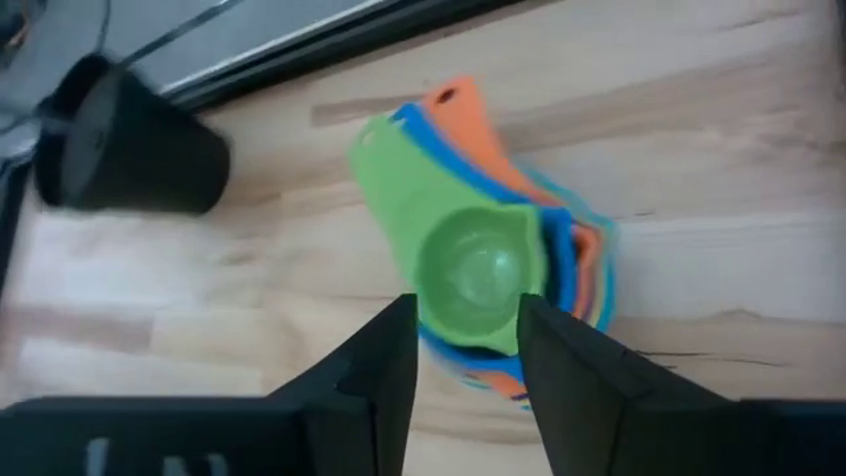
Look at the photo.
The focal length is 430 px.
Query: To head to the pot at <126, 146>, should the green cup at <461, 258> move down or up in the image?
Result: up
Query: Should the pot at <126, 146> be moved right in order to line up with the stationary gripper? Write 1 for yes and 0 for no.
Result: 1
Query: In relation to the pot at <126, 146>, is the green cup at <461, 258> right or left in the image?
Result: right
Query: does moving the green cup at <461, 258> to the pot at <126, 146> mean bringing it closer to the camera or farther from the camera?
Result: farther
